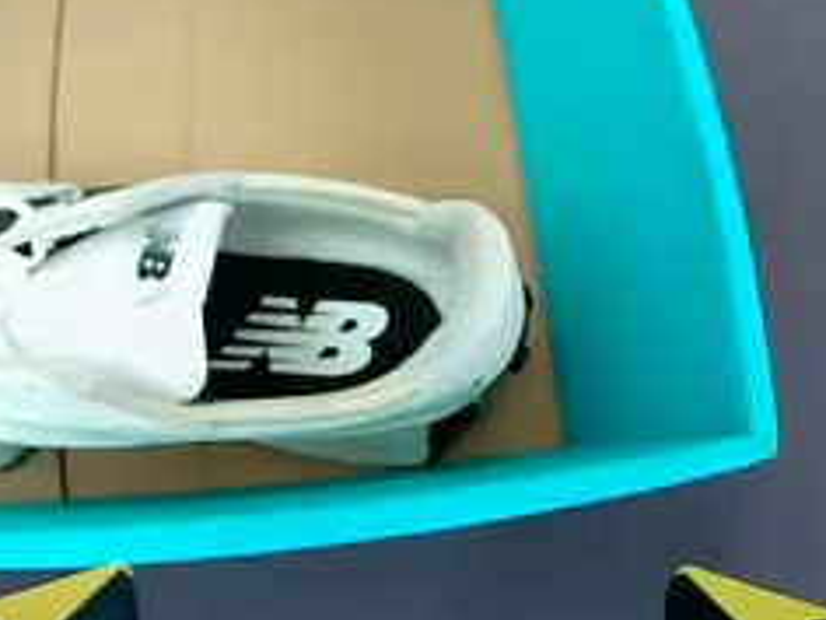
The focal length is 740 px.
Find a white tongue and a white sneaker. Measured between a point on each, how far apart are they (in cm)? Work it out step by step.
White tongue: at (113, 310), depth ≈ 18.6 cm
White sneaker: at (313, 317), depth ≈ 25.5 cm
Offset across the image ≈ 4.6 cm
Depth offset = 25.5 − 18.6 = 6.9 cm
Total distance = √(offset across the image² + depth offset²) = √(4.6² + 6.9²) = 8.3 cm
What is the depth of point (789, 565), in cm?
31.6
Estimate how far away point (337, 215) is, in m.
0.229
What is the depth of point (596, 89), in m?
0.249
